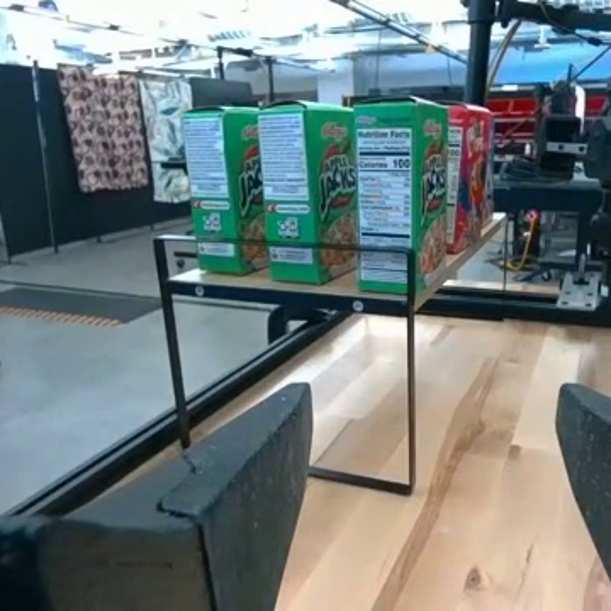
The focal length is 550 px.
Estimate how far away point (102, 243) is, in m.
5.512
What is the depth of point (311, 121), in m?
0.364
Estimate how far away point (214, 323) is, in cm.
329.9
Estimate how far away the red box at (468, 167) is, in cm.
47.1
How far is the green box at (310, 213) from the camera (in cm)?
36.7
